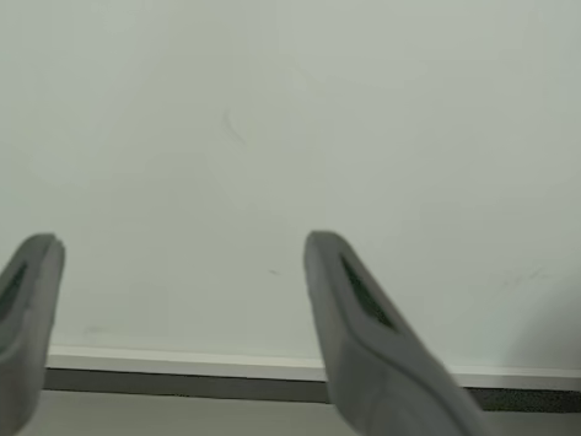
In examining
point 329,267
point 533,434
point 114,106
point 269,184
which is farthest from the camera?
point 533,434

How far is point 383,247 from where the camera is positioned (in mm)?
714

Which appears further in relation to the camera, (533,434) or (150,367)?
(533,434)

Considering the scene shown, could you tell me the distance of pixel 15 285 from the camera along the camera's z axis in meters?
0.089

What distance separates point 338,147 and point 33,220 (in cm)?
33.2

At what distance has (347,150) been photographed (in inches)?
25.22

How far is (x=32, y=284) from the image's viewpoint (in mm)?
88

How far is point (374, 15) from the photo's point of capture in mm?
575

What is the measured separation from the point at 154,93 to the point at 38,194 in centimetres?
16.6

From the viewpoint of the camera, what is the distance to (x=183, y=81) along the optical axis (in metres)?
0.570

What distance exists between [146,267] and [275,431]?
0.885 feet

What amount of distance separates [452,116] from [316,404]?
0.408 meters

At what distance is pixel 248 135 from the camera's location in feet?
2.007

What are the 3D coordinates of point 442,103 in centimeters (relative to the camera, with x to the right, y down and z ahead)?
(14.8, -11.5, 63.5)

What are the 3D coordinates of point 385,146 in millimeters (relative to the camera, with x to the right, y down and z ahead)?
(94, -74, 647)

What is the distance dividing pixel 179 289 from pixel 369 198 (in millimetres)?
235

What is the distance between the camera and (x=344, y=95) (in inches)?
24.01

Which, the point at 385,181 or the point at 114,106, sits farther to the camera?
the point at 385,181

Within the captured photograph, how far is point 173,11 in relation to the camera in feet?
1.756

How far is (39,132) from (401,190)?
15.12 inches

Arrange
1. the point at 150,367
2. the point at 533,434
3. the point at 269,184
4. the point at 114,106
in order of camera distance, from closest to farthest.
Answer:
the point at 114,106, the point at 269,184, the point at 150,367, the point at 533,434

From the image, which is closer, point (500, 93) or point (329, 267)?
point (329, 267)

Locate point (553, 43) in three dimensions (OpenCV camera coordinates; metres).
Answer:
(0.247, -0.168, 0.625)
